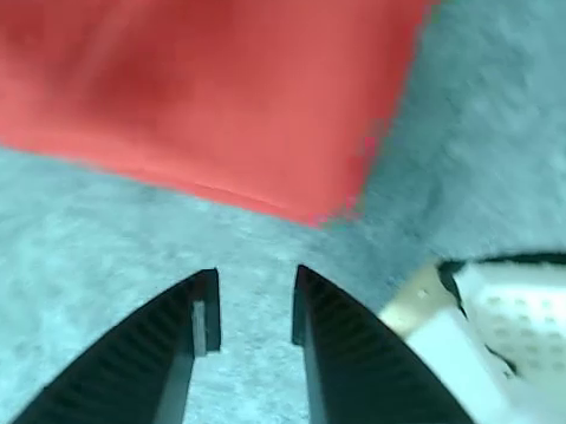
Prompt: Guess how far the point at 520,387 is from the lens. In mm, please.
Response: ~187 mm

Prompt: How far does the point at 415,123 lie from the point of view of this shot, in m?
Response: ~0.185 m

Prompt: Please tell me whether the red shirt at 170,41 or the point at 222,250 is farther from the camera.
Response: The point at 222,250

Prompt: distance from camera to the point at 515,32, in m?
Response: ~0.174 m

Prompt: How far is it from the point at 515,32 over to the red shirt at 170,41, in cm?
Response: ~10.9 cm

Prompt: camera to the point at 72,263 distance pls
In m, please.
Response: ~0.190 m

